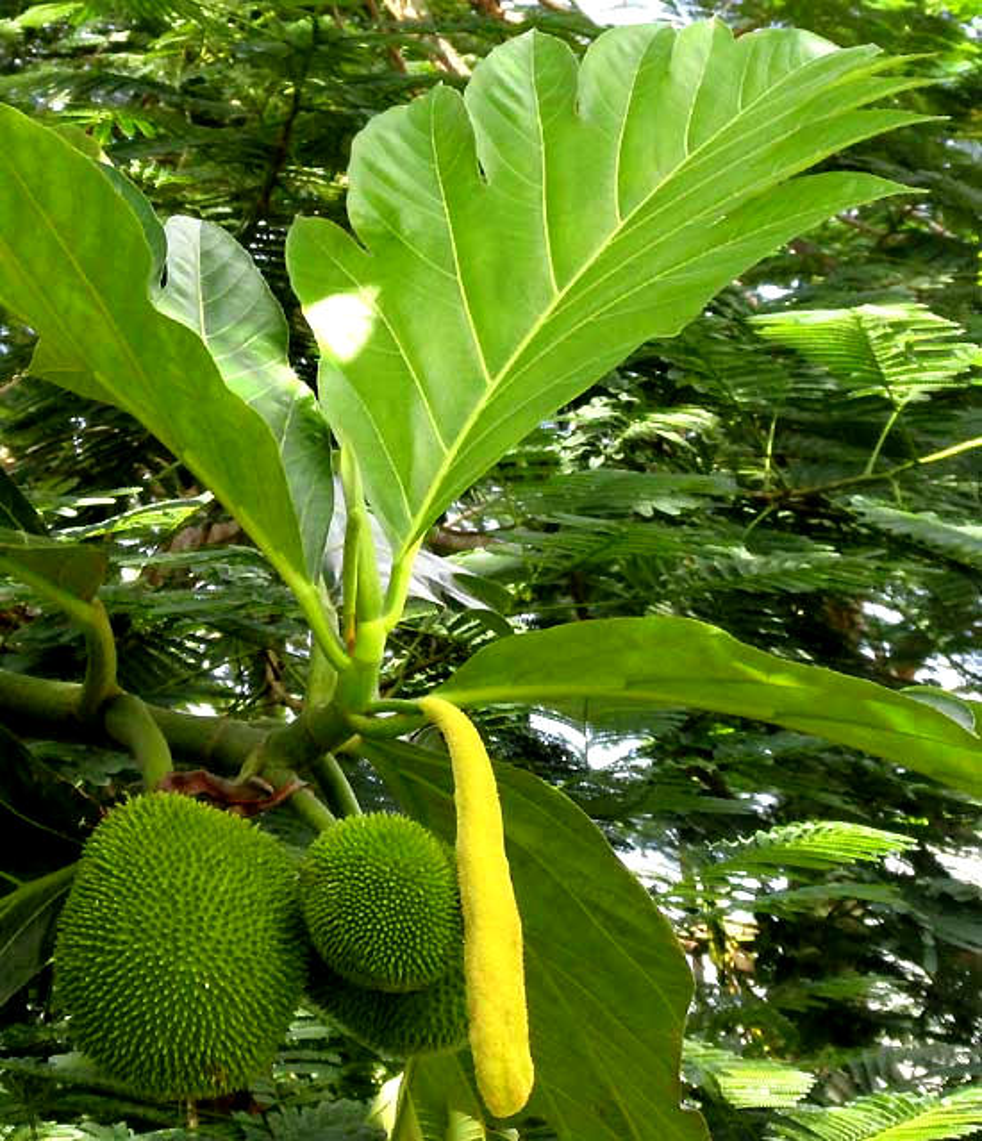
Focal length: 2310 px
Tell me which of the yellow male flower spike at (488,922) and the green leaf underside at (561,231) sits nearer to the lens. The yellow male flower spike.
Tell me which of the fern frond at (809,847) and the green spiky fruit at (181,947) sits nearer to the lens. The green spiky fruit.
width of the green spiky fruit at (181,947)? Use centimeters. My estimate is 11.8 cm.
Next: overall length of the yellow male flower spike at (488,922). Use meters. Looks like 0.182 m.
